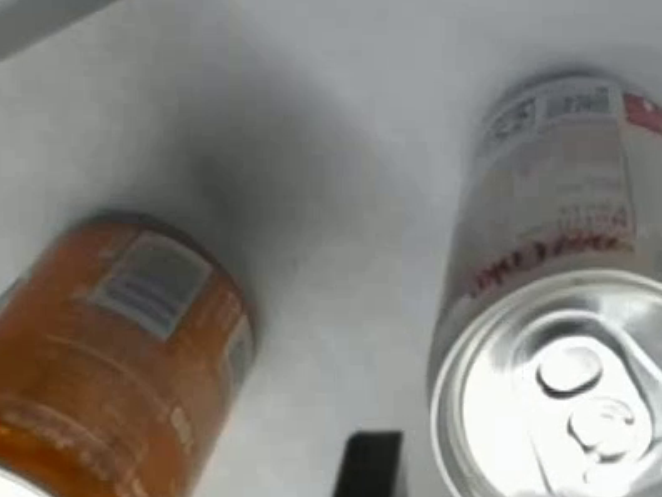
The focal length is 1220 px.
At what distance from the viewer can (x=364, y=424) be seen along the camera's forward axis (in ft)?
1.023

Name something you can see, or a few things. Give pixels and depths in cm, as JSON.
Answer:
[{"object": "silver cylindrical metal can", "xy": [606, 324], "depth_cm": 17.7}]

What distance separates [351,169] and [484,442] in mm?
111

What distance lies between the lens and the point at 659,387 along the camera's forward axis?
0.180 meters

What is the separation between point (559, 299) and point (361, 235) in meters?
0.119

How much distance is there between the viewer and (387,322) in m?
0.300

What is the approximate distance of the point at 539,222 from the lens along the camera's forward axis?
0.631ft

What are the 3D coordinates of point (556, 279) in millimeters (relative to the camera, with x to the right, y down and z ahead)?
(33, 4, 176)

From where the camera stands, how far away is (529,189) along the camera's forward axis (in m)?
0.208

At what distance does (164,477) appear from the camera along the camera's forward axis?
23.4 cm

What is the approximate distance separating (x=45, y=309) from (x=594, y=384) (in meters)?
0.119

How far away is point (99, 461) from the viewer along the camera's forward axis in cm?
21.7

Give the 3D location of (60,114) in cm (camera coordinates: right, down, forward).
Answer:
(-6.1, -3.0, 29.4)

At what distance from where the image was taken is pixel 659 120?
0.786ft
